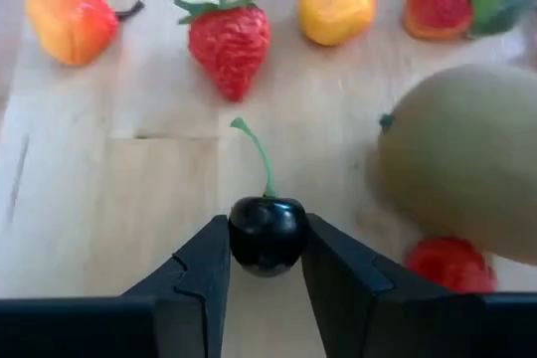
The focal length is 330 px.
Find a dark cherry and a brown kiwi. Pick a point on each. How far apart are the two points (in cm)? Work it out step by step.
Dark cherry: pixel (266, 233), depth ≈ 9.4 cm
Brown kiwi: pixel (473, 159), depth ≈ 8.4 cm
Difference in the image plane ≈ 5.7 cm
Depth difference = 9.4 - 8.4 = 1.0 cm
Distance = √(difference in the image plane² + depth difference²) = √(5.7² + 1.0²) = 5.8 cm
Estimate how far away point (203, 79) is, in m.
0.137
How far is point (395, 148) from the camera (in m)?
0.096
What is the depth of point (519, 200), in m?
0.082
